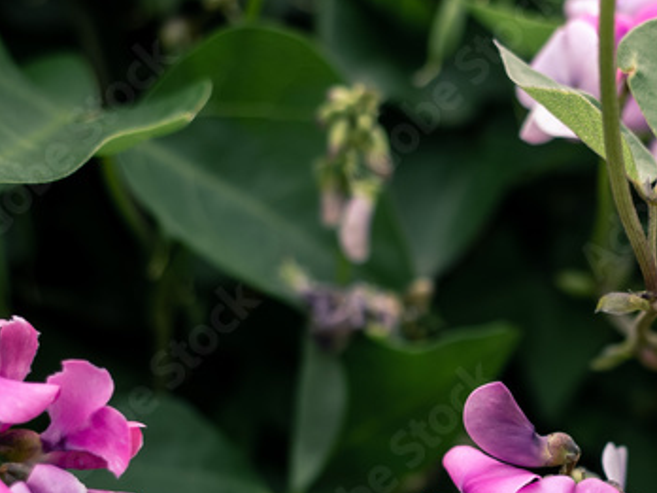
how wide would u say the green leaf at x=244, y=159 is
=> 6.5 cm.
Between the green leaf at x=244, y=159 and the green stem at x=608, y=68, which is further from where the shot was taken?
=> The green leaf.
